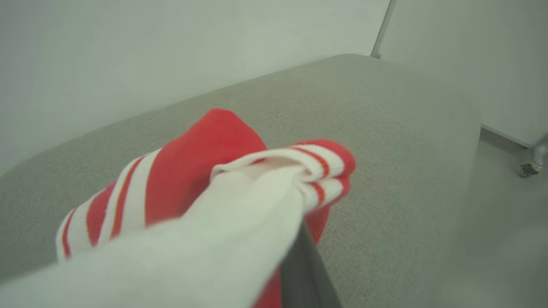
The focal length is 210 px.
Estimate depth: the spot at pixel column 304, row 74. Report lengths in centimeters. That's 44.2 centimeters.
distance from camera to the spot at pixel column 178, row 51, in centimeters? Looks like 37.5 centimeters.
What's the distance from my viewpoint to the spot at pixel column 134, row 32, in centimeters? That's 31.7 centimeters.
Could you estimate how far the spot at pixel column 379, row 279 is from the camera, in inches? Around 6.7 inches.
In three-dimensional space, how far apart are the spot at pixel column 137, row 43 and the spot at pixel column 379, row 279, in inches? About 17.9 inches.
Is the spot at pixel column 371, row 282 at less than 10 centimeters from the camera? No.
